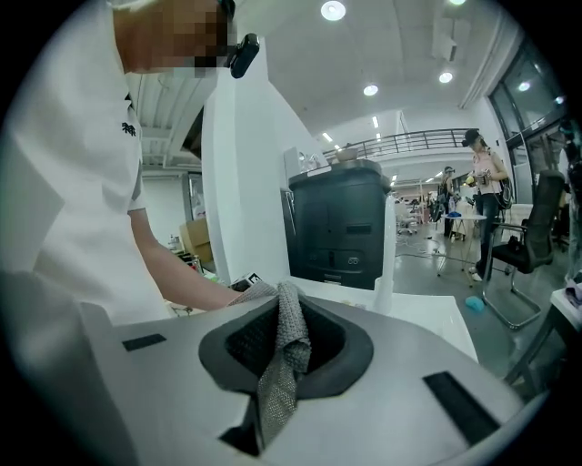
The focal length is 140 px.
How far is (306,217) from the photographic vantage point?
2.576 ft

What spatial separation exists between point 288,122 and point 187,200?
2.32 meters

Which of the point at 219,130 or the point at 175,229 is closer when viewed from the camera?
the point at 219,130

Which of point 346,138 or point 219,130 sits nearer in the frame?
point 219,130

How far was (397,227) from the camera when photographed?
3.46m

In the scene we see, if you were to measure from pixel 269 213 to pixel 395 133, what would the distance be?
19.287 feet

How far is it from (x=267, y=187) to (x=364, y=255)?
1.837 feet

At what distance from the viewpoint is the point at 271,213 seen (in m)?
0.62

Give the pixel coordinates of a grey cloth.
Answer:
[283,364]

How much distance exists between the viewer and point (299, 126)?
258.3 cm

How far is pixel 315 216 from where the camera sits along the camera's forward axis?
2.461 feet

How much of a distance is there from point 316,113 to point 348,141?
1.57m

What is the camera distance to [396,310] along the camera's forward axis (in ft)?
1.11

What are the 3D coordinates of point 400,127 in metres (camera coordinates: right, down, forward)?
(3.870, -3.590, 3.360)

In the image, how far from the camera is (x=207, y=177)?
47.55 inches

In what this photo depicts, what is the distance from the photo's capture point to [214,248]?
50.77 inches

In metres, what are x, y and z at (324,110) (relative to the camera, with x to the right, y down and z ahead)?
(1.075, -3.796, 3.482)

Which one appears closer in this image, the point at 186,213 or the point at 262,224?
the point at 262,224
